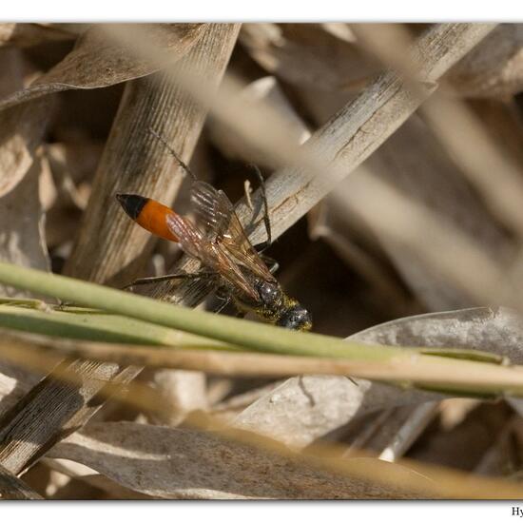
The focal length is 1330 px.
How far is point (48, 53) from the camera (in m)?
0.105
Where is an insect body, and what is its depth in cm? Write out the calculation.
Pixel: (221, 252)
Edges: (116, 195), (308, 328)
Size in pixels = √((308 - 116)² + (328 - 195)²) = 234 px
Actual size ≈ 1.8 cm
Depth = focal length × actual size / size in pixels = 1330 × 1.8 / 234 = 10.2 cm
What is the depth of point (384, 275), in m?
0.113
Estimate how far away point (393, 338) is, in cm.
9.8
